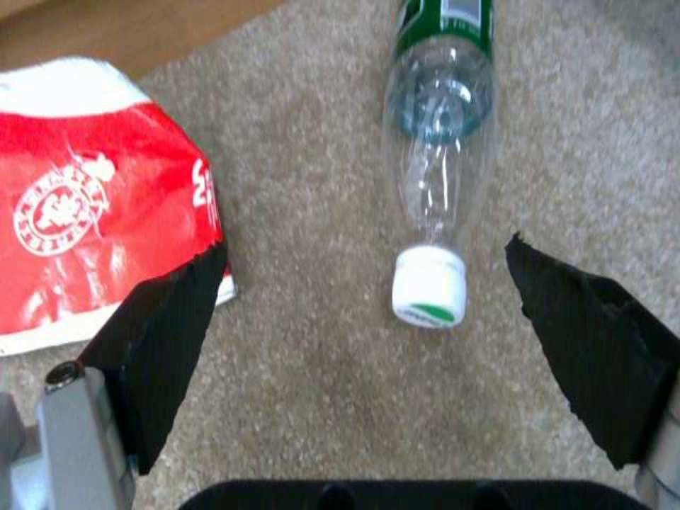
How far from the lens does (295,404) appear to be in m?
0.166

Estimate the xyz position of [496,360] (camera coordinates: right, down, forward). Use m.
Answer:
(0.078, 0.038, 0.172)

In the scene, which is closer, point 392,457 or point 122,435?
point 122,435

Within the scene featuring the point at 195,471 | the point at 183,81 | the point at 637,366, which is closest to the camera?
the point at 637,366

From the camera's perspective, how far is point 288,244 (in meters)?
0.196

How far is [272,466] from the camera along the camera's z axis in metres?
0.157

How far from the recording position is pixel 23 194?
17.2 cm

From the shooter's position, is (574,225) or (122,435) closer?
(122,435)

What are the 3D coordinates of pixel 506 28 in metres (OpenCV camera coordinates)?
(0.125, -0.130, 0.257)

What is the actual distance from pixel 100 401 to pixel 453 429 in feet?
0.468

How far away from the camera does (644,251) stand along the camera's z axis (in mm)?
191

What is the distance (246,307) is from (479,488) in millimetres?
152

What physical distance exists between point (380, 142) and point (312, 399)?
12.7 centimetres

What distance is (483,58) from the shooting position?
0.545 feet

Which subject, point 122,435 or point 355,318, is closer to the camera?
point 122,435

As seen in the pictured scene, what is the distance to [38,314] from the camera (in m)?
0.163

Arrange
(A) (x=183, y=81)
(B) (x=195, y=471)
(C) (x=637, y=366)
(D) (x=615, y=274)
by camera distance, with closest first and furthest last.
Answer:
(C) (x=637, y=366)
(B) (x=195, y=471)
(D) (x=615, y=274)
(A) (x=183, y=81)

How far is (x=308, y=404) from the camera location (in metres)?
0.166

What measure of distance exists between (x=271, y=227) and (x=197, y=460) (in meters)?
0.097

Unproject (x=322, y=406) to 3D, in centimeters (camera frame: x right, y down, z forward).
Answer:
(-0.9, 5.3, 16.6)

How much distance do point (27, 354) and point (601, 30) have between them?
1.296ft

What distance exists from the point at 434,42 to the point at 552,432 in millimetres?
149

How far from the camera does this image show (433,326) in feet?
0.533
